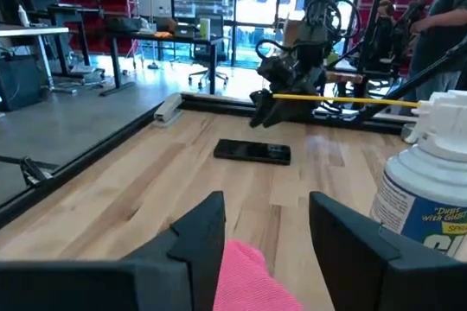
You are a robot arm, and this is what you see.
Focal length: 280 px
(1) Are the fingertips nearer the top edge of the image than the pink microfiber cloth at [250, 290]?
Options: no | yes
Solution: yes
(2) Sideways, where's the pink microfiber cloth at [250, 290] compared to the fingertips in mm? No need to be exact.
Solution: 4 mm left.
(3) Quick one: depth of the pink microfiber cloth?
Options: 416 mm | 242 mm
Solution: 242 mm
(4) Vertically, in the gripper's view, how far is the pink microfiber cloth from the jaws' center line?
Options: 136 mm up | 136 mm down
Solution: 136 mm down
